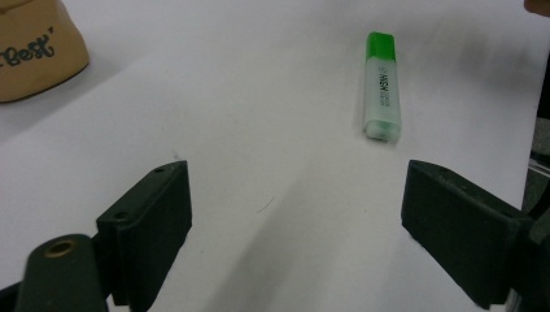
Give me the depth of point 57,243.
Approximately 0.062 m.
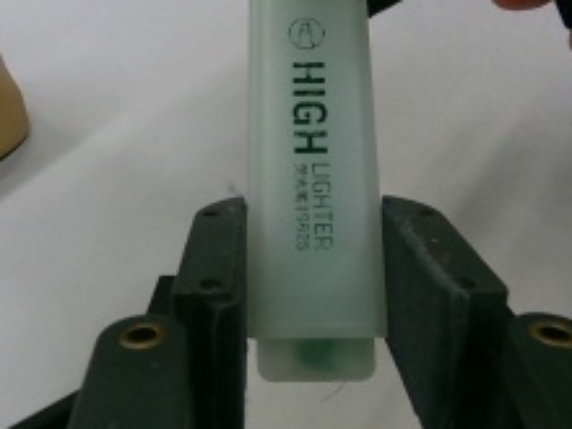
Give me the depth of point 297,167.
Approximately 0.089 m.
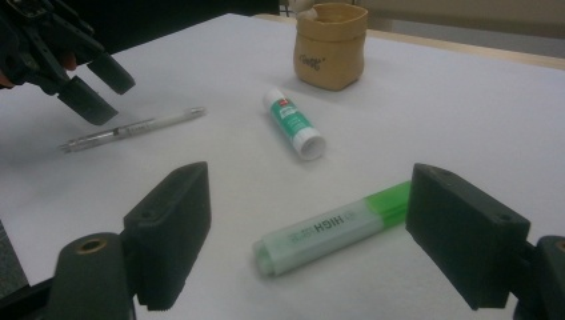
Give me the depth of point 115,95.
Approximately 0.382 m.
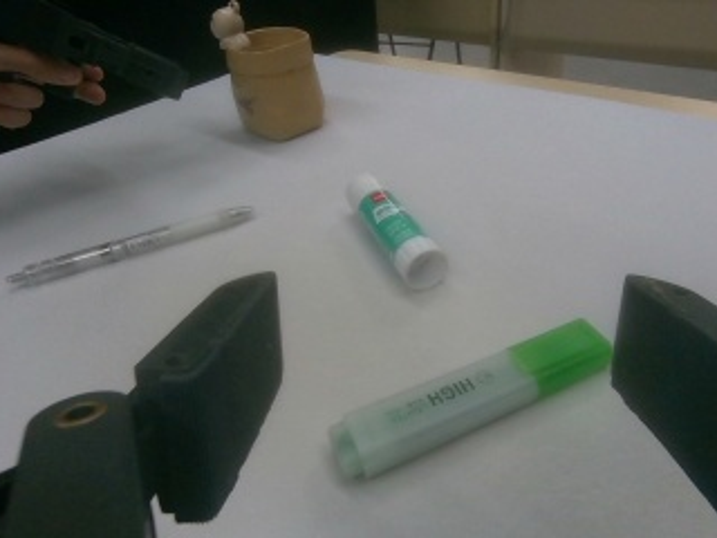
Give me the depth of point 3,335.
Approximately 0.280 m.
